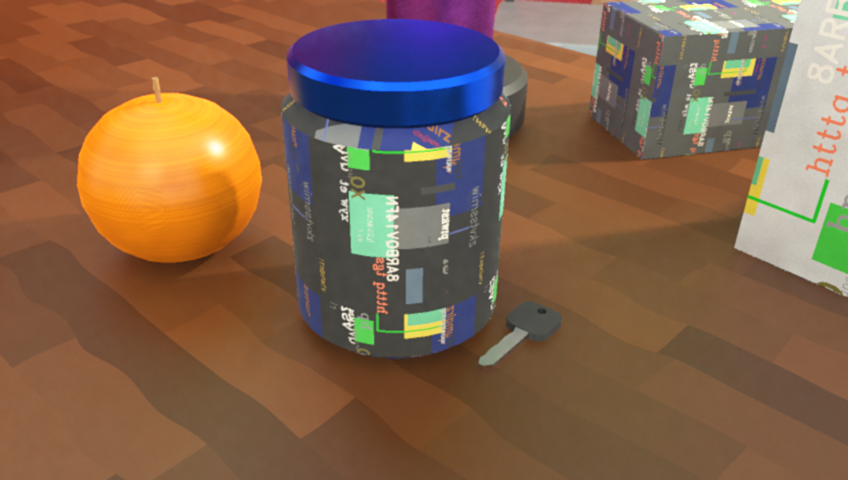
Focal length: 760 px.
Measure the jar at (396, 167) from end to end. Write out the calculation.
Actual size ≈ 12.5 cm
Edges: (396, 19), (396, 358)
Size in the image = 358 - 19 = 339 px
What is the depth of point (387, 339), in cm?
27.3
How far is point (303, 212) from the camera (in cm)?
26.3
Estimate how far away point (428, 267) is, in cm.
25.9
